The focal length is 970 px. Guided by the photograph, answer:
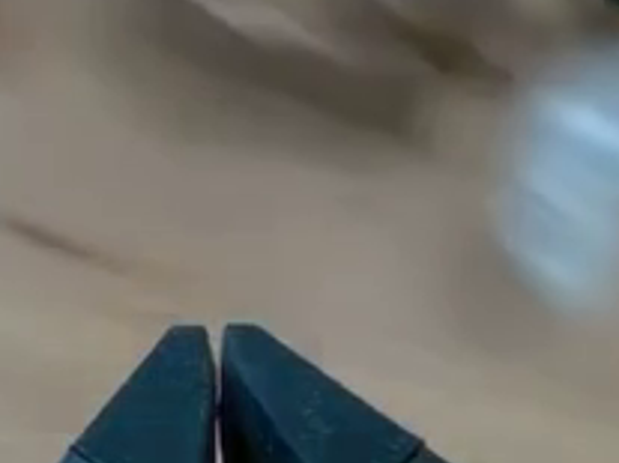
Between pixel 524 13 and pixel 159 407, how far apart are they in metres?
0.153

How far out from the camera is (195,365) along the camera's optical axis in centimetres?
9.1

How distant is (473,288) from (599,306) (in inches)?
1.27

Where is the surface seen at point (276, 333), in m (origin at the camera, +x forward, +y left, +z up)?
(0.233, 0.009, -0.024)

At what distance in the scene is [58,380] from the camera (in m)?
0.221

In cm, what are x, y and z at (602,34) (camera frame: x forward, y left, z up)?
(23.9, -6.7, 4.6)

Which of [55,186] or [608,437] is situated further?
[608,437]

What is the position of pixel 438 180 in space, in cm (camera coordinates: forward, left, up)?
(23.7, -2.9, 1.2)

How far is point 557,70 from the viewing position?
239mm

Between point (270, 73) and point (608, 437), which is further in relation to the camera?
point (608, 437)

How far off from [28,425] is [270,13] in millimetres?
110

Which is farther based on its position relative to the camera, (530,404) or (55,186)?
(530,404)

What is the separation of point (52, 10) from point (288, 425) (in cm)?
15.6

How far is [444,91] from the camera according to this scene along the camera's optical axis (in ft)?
0.769

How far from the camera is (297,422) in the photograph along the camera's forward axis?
81 millimetres

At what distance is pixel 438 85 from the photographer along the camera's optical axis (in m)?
0.230

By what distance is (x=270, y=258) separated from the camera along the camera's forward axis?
0.754ft

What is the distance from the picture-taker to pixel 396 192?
9.26 inches

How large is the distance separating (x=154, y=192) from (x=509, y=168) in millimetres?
85

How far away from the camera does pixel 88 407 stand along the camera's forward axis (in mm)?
224

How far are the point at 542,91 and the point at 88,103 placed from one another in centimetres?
10.6
